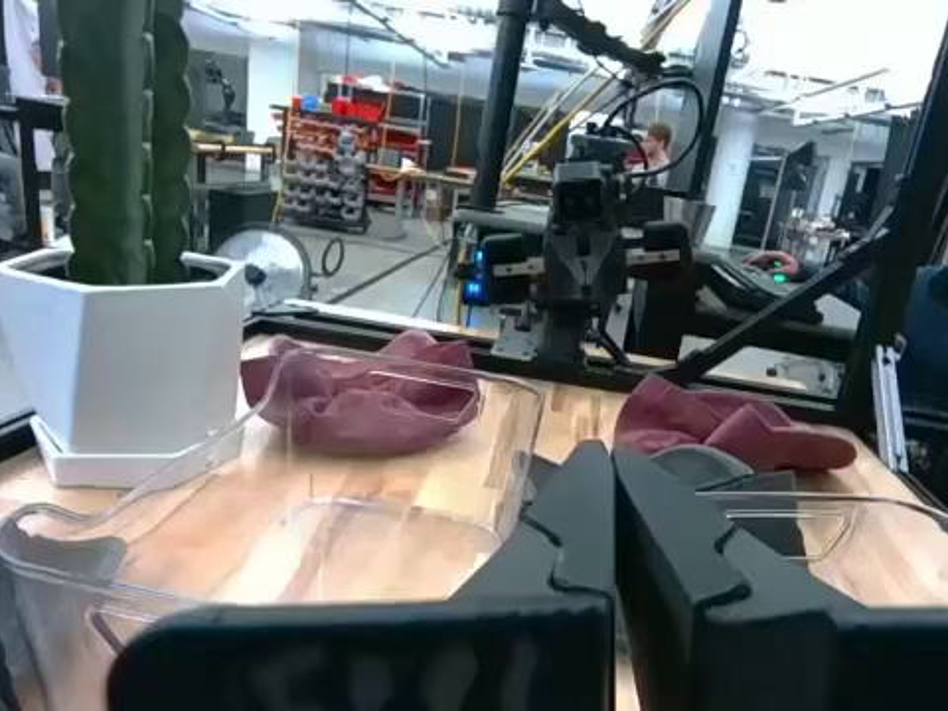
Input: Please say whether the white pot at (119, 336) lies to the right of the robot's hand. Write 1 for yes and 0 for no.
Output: 0
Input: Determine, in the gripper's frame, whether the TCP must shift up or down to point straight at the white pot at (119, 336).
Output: Down.
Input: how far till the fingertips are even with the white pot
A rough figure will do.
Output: 0.29 m.
